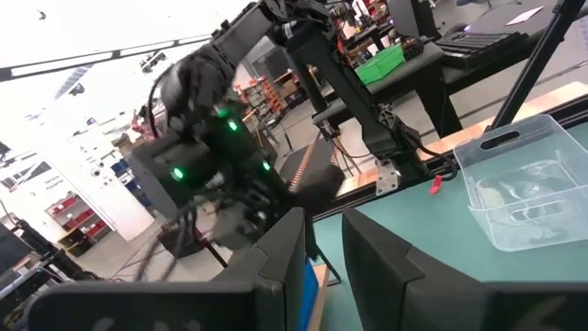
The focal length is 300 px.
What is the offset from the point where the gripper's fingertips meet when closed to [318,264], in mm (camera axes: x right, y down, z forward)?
(32, 168, 471)

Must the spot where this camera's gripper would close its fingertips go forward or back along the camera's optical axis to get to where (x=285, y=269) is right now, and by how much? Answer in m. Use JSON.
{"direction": "back", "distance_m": 0.047}

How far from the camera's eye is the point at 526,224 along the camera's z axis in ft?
1.199

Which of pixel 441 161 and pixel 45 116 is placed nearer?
pixel 441 161

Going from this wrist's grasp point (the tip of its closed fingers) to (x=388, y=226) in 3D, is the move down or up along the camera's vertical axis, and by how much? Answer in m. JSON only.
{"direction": "down", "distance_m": 0.094}

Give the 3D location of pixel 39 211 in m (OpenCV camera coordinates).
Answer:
(-3.646, 0.618, 4.165)

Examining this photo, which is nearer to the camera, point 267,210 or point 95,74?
point 267,210

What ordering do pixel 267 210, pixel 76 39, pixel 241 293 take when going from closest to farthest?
pixel 241 293, pixel 267 210, pixel 76 39

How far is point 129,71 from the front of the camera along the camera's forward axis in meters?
4.762

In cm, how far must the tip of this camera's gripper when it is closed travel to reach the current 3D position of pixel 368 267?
3.6

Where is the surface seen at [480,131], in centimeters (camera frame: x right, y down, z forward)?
(40.7, -8.0, 65.1)

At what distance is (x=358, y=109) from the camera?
54.3 centimetres

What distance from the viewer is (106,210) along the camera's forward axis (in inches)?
181.73

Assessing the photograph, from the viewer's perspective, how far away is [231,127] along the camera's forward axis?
1.087 ft

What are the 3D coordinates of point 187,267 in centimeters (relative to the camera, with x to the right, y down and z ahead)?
(-119.9, 108.9, 326.8)

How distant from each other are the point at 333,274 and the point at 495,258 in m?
0.261

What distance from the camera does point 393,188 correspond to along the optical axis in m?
0.644

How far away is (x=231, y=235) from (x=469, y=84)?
860 mm

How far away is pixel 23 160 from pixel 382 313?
5.461 metres

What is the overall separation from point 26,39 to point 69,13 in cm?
58.7

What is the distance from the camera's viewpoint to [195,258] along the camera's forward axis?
3.321 metres

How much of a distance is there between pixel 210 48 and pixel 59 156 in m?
5.104

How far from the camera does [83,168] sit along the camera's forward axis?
4.425 meters

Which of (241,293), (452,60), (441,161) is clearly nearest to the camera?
(241,293)

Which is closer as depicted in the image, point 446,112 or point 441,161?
point 441,161

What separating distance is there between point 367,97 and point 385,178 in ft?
0.701

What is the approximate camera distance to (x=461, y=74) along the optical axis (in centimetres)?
86.1
